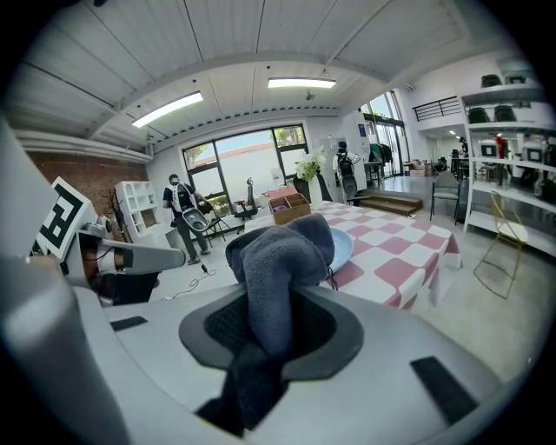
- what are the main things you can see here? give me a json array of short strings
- ["gripper", "towel", "table", "tablecloth", "light blue dish", "flowers", "wooden box", "people", "shelves", "chair", "windows", "ceiling lights"]
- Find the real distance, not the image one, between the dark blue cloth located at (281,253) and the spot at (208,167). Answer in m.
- 3.93 m
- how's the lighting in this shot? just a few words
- bright, from windows and ceiling lights
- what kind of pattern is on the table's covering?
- it has a pink and white checkered pattern.
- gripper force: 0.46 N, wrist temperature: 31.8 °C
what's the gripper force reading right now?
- the gripper force is 0.46 N.
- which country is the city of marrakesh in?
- marrakesh is in morocco.
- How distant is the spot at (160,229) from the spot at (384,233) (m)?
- 3.64 m
